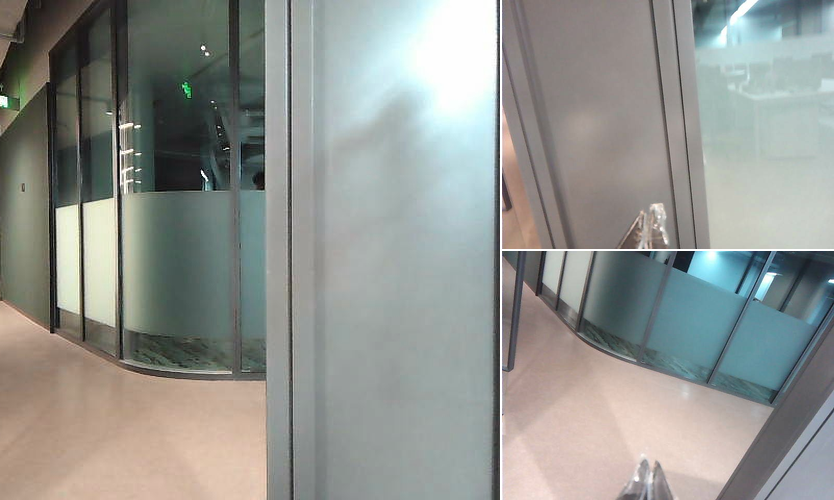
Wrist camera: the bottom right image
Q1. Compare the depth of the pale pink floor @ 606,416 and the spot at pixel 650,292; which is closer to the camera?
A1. The pale pink floor @ 606,416

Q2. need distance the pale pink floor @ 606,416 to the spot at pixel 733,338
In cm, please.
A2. 179 cm

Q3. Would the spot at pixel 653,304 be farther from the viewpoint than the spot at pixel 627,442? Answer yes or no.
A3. Yes

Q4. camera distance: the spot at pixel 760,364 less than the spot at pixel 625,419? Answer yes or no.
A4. No

